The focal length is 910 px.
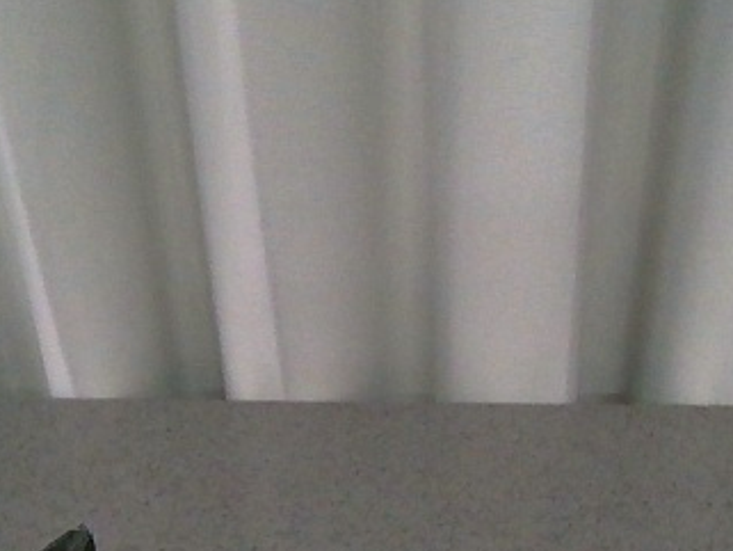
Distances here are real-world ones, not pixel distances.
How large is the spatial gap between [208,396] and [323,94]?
26.2 centimetres

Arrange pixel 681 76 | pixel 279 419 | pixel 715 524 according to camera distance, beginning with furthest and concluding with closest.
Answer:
1. pixel 279 419
2. pixel 681 76
3. pixel 715 524

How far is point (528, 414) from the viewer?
2.067 ft

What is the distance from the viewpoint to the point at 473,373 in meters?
0.65

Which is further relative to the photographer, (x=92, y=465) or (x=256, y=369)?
(x=256, y=369)

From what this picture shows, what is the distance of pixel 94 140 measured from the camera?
591 millimetres

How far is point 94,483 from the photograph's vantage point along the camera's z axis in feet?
1.86

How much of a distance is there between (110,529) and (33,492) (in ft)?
0.23

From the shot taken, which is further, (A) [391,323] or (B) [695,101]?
(A) [391,323]

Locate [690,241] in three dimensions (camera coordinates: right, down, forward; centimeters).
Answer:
(21.7, -2.2, 60.7)

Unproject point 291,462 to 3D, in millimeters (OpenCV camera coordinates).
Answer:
(-49, 122, 584)

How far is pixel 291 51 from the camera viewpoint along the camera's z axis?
21.31 inches

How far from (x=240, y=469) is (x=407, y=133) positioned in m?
0.24

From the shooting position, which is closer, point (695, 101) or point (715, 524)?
point (715, 524)

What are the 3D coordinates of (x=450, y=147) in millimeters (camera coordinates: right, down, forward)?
(53, -79, 581)

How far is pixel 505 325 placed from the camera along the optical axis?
626mm

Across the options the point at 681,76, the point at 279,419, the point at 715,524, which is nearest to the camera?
the point at 715,524

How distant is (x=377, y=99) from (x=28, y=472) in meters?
0.33

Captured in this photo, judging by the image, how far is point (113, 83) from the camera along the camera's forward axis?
583mm

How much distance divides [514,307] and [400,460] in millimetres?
130

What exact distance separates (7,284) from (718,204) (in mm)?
493

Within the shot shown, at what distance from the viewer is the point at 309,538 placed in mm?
513

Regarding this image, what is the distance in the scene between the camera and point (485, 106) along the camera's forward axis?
56.3 centimetres
